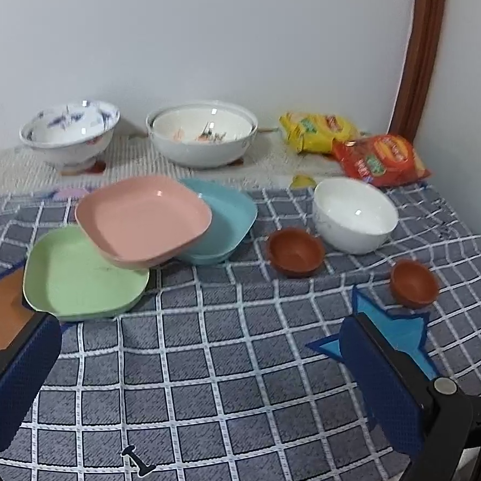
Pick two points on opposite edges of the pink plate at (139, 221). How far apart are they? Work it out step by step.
Physical span ≈ 13.3 cm
Opposite edges: (97, 248), (186, 187)
Span in the image = √((186 − 97)² + (248 − 187)²) = 108 px
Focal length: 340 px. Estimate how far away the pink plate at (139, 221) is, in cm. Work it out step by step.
Distance = focal length × physical span ÷ span in the image = 340 × 13.3 ÷ 108 = 41.9 cm
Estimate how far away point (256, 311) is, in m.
0.346
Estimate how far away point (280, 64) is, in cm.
63.0
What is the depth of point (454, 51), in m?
0.523
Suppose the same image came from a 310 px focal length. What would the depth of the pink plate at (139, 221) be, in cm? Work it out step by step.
Distance = focal length × physical span ÷ span in the image = 310 × 13.3 ÷ 108 = 38.2 cm
